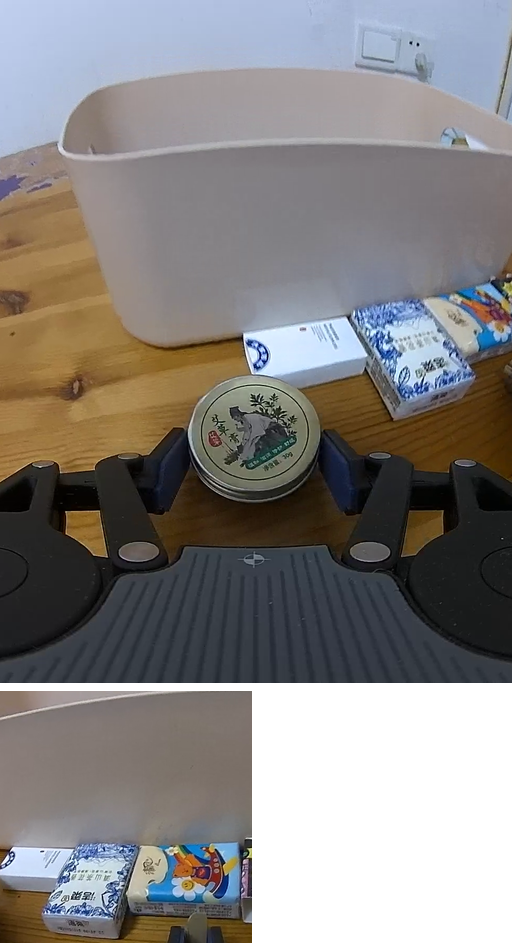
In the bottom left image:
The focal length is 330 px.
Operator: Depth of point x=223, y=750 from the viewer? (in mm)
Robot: Somewhere near 170 millimeters.
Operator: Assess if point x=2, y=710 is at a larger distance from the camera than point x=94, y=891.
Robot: yep
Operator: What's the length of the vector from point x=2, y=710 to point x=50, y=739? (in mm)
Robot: They're about 208 millimeters apart.
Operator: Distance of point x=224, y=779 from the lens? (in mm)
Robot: Depth: 181 millimeters.
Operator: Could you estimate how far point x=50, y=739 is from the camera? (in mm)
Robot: Roughly 186 millimeters.
